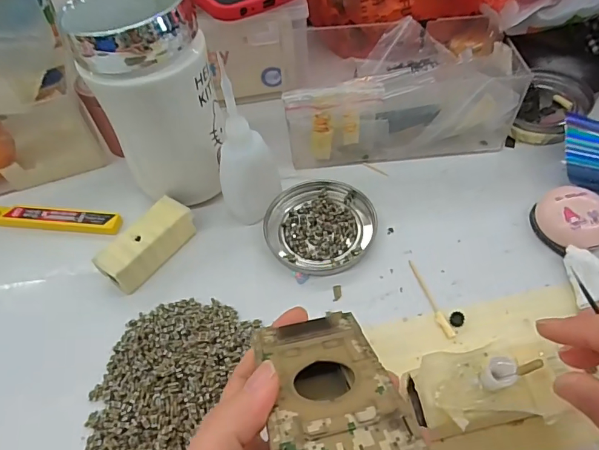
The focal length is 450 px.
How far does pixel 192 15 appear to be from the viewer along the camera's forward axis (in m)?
0.269

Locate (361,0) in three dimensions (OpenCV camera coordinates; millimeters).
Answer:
(55, -196, 390)

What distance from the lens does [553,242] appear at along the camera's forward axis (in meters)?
0.295

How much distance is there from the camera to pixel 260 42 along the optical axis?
0.367 metres

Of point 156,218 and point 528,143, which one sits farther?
point 528,143

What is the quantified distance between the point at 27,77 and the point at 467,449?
0.382m

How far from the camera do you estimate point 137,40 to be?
0.257m

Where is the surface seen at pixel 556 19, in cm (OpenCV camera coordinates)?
(22.5, -17.9, 37.9)

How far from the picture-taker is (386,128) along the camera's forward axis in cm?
33.8

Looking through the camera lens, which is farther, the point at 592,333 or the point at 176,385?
the point at 176,385

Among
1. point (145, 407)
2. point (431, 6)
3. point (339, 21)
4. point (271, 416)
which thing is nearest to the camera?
point (271, 416)

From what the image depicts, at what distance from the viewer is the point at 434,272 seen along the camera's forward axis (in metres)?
0.299

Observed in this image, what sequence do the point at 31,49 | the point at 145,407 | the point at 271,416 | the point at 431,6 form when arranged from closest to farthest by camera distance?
the point at 271,416
the point at 145,407
the point at 31,49
the point at 431,6

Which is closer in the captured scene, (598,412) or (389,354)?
(598,412)

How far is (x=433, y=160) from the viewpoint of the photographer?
1.206 feet

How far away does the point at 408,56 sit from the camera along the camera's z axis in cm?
36.8

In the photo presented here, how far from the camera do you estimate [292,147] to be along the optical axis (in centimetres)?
35.7

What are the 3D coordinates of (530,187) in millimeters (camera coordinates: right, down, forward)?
(178, -29, 336)

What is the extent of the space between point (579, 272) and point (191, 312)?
248 millimetres

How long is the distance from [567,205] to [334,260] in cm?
16.2

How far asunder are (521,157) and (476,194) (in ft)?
0.186

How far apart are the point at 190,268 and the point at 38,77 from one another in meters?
0.187

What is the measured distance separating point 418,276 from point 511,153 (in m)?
0.148
